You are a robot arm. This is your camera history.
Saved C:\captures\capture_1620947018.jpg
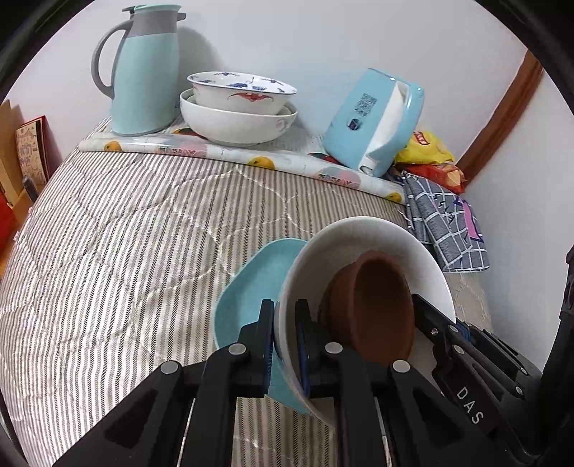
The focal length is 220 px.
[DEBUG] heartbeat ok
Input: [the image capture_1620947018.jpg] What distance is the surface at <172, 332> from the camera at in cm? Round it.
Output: 17 cm
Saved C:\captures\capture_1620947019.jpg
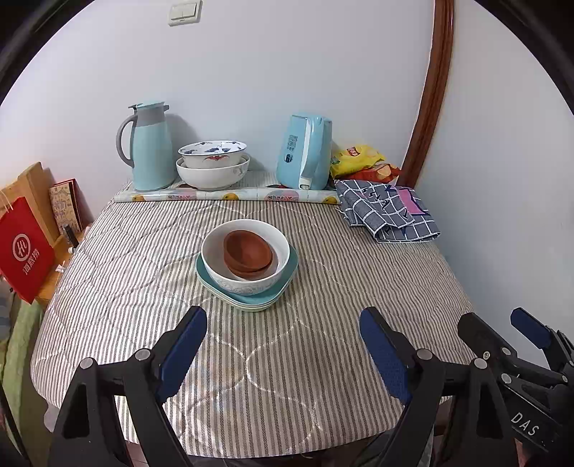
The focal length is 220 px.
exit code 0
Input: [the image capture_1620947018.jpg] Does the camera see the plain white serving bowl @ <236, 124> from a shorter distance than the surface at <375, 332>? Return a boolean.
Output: False
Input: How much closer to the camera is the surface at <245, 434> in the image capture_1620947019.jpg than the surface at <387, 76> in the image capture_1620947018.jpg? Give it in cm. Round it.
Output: 6 cm
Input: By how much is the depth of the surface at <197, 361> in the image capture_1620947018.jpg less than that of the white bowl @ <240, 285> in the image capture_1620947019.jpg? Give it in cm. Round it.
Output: 10 cm
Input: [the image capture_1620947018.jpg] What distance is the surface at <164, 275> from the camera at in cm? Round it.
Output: 19 cm
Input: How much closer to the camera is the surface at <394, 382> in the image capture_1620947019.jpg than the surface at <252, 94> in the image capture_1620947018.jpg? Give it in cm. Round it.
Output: 16 cm
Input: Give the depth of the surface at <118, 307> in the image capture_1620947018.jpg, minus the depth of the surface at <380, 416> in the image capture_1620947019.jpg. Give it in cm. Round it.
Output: -5 cm
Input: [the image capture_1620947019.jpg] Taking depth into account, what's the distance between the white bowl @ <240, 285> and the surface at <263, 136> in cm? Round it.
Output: 51 cm
